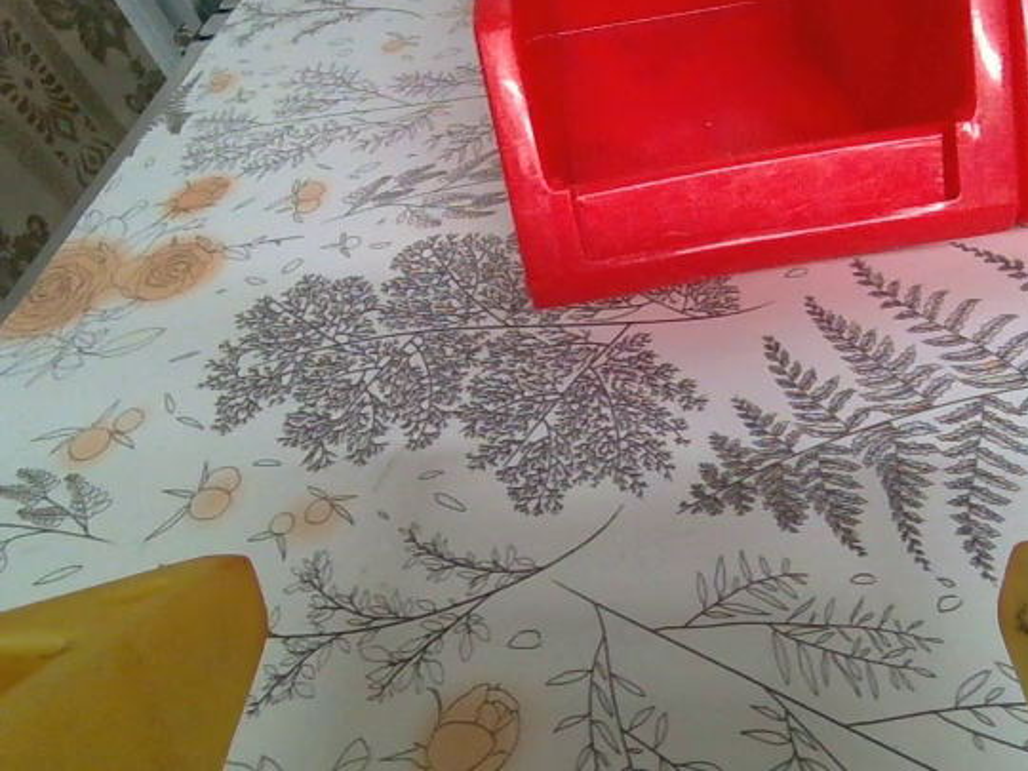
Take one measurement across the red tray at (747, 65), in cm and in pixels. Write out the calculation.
Real span ~ 12.1 cm
Edge pixels: (488, 83), (1008, 42)
Span in the image = sqrt((1008 - 488)**2 + (83 - 42)**2) = 522 px
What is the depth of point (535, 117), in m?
0.184
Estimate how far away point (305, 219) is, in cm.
25.8
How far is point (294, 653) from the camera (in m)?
0.161
